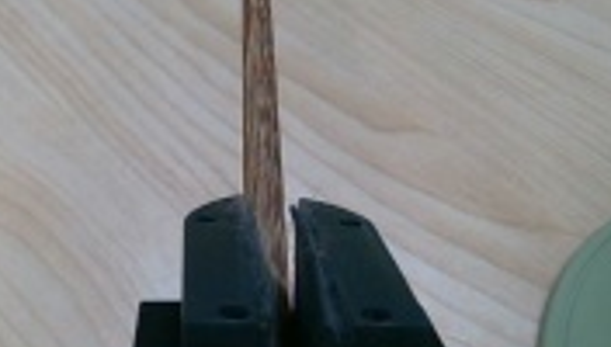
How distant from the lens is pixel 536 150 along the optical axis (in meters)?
0.251

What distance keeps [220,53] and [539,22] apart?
121 mm

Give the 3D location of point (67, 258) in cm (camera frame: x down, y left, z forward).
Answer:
(2.3, 6.5, 20.0)

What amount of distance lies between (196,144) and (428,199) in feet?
0.238

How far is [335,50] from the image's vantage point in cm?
27.4

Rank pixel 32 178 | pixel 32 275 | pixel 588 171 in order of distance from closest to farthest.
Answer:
pixel 32 275 < pixel 32 178 < pixel 588 171

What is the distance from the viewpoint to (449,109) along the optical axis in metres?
0.260

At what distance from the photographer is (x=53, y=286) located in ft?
0.635

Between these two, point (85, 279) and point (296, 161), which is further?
point (296, 161)

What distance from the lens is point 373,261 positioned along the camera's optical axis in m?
0.091

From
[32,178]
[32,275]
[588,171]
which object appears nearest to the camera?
[32,275]

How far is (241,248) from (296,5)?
20.9 cm

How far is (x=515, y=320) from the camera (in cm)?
20.5

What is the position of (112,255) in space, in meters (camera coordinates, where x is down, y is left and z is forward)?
(0.022, 0.053, 0.203)

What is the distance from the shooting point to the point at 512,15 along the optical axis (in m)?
0.300

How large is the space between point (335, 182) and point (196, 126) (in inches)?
1.88

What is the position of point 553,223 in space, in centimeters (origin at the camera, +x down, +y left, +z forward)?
(1.5, -7.2, 23.1)

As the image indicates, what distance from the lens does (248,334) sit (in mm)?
78

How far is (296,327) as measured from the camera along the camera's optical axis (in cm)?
9.4

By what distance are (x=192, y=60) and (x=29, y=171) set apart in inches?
2.82

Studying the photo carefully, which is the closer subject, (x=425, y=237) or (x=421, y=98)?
(x=425, y=237)

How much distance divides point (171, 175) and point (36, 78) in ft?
0.207

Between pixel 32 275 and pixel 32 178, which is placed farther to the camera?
pixel 32 178
